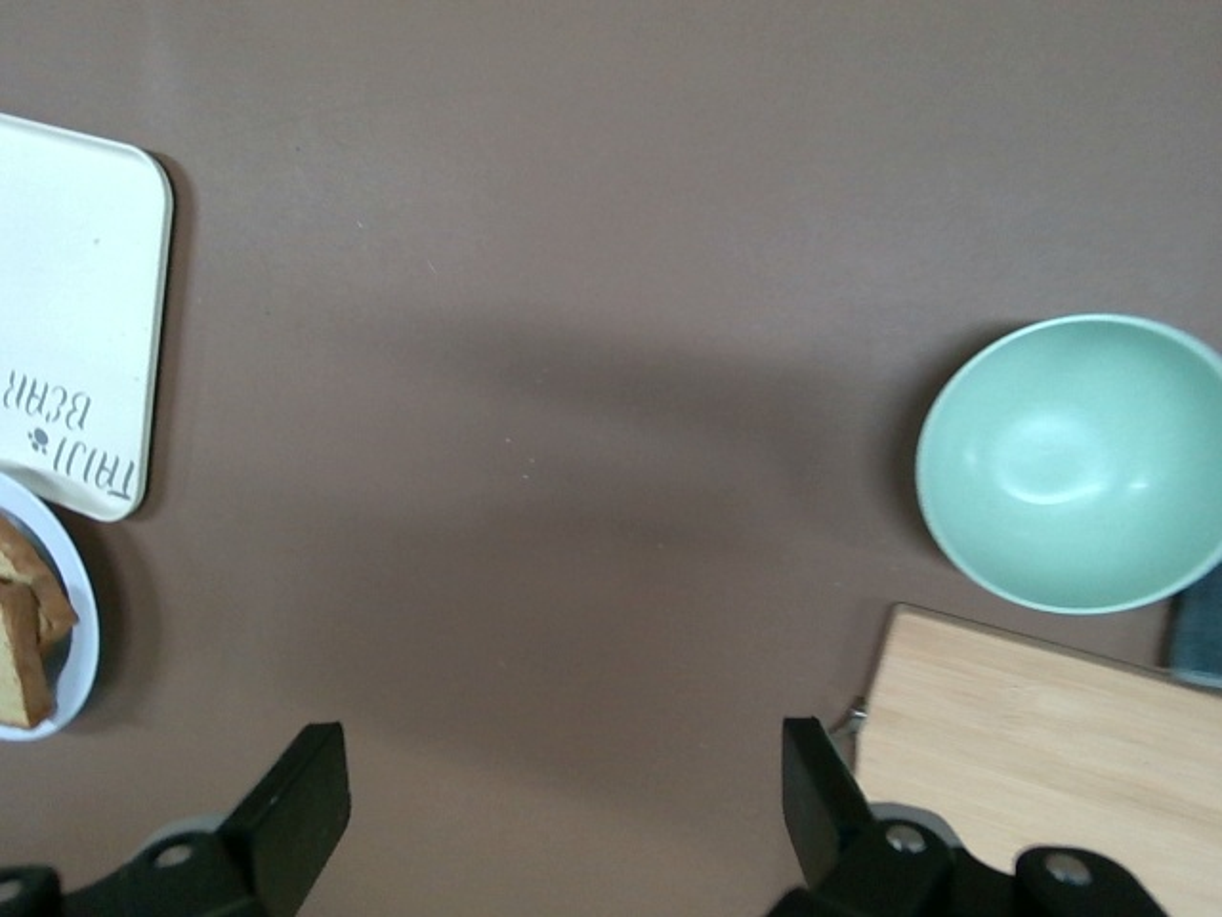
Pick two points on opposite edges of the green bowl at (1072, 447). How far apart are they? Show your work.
Real size ≈ 13.4 cm
Opposite edges: (1069, 318), (1069, 612)
Apparent size = 612 - 318 = 294 px
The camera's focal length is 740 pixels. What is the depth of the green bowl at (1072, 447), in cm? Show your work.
Depth = focal length * real size / apparent size = 740 * 13.4 / 294 = 33.7 cm
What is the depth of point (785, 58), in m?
0.377
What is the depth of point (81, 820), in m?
0.619
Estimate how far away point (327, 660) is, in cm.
51.9
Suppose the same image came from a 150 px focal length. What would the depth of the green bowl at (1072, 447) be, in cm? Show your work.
Depth = focal length * real size / apparent size = 150 * 13.4 / 294 = 6.8 cm
